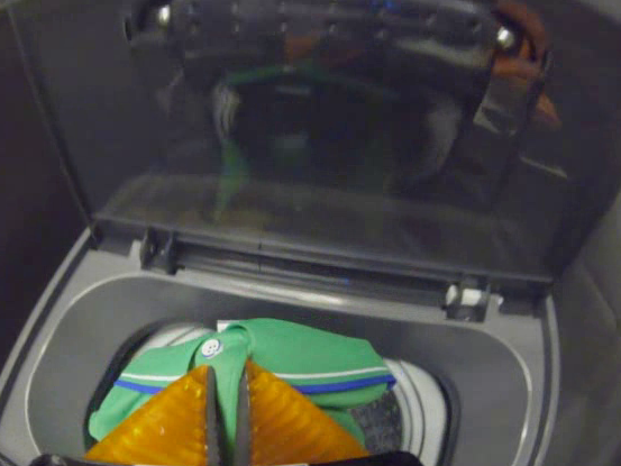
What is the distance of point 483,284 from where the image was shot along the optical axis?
0.30m

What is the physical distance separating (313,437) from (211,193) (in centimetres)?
21.8

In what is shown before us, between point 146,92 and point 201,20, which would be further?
point 146,92

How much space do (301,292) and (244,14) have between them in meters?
0.23

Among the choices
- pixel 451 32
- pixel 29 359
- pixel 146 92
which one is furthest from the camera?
pixel 29 359

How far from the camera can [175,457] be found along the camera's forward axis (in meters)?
0.07

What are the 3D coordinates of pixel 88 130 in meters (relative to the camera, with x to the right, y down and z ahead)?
(-0.161, -0.090, 0.227)

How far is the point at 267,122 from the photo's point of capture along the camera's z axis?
21.5cm

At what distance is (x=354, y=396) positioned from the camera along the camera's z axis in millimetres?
140

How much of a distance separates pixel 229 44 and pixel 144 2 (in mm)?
58

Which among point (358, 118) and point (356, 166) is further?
point (356, 166)

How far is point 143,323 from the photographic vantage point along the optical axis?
0.989 ft

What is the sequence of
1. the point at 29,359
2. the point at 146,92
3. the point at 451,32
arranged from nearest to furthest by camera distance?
the point at 451,32
the point at 146,92
the point at 29,359

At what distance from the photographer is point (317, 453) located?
0.277ft

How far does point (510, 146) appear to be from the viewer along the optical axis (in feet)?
0.67

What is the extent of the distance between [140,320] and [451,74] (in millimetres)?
325

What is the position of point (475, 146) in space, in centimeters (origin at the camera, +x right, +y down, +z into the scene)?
(10.7, -6.1, 21.1)

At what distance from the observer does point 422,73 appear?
175mm

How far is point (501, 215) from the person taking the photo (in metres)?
0.25

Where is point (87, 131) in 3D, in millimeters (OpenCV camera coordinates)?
(-163, -89, 228)

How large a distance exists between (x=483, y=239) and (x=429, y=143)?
11.1 cm

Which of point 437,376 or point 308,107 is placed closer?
point 308,107

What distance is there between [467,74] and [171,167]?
21.2cm
